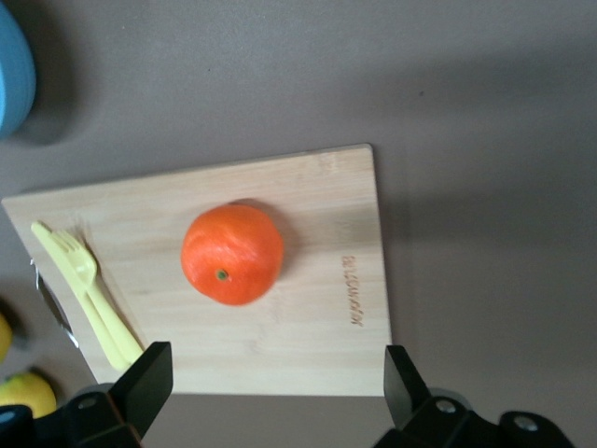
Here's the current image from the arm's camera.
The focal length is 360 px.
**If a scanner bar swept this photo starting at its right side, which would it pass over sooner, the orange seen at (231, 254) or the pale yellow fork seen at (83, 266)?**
the orange

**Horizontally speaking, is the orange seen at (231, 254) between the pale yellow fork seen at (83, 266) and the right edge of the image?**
yes

